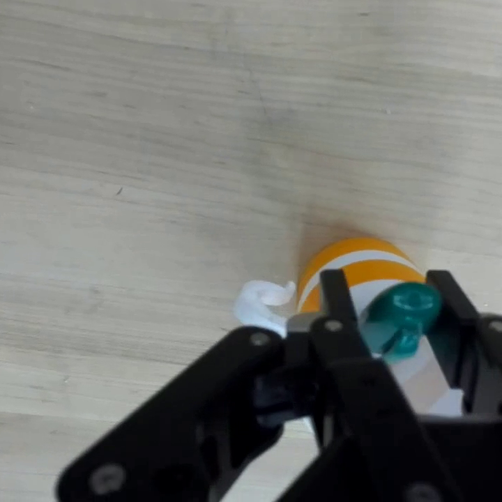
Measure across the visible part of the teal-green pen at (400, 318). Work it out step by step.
Actual size ≈ 1.9 cm
Edge pixels: (372, 301), (425, 334)
Apparent size = √((425 - 372)² + (334 - 301)²) = 62 px
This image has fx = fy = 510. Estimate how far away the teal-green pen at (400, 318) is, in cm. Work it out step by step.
Depth = focal length · actual size / apparent size = 510 · 1.9 / 62 = 15.6 cm
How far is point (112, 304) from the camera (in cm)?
26.8
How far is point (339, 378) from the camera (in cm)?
9.9
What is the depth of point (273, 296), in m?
0.230
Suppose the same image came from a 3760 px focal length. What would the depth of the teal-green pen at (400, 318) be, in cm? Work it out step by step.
Depth = focal length · actual size / apparent size = 3760 · 1.9 / 62 = 115.2 cm
